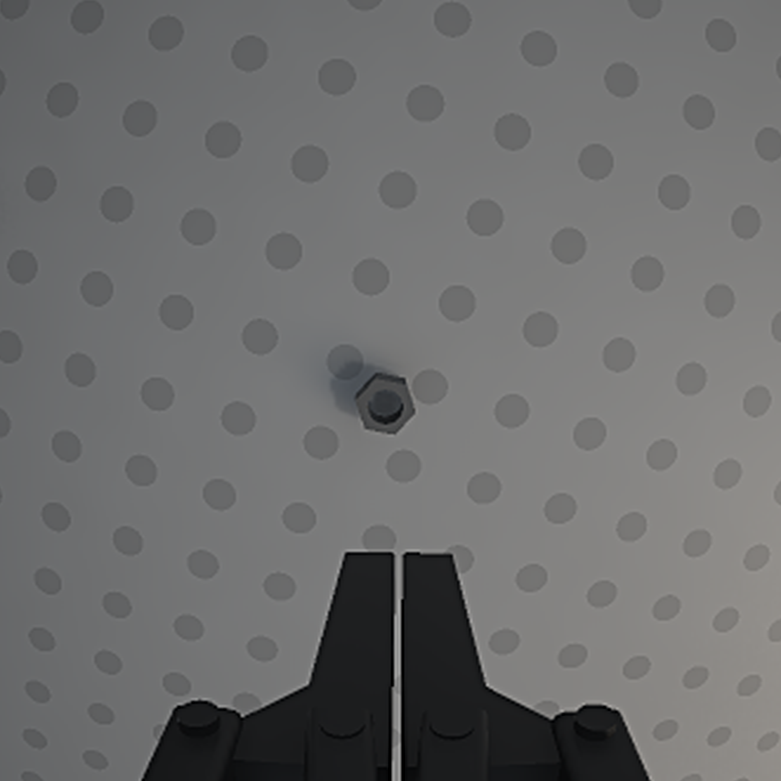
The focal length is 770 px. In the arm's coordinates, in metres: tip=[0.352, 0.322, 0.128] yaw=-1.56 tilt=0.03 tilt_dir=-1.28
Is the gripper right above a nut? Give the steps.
Nut: pixel (385, 421)
Where the gripper would land: (387, 386)
Gap right in the picture ≈ 0.000 m
Gap up in the picture ≈ -0.010 m
Picture right, in the arm's axes = (cos(yaw), sin(yaw)) = (cos(-1.56), sin(-1.56)) = (0.011, -1.000)
Picture up, in the arm's axes = (-sin(yaw), cos(yaw)) = (1.000, 0.011)
Move = gap right × picture right + gap up × picture up = 0.000 × (0.011, -1.000) + (-0.010) × (1.000, 0.011) = (-0.010, 0.000) m
Target = tip + move = (0.352, 0.322) + (-0.010, 0.000) = (0.342, 0.322) m
Distance to move = √((-0.010)² + 0.000²) = 0.010 m
Lined up (within 0.02 m)? 0.010 < 0.02, so yes
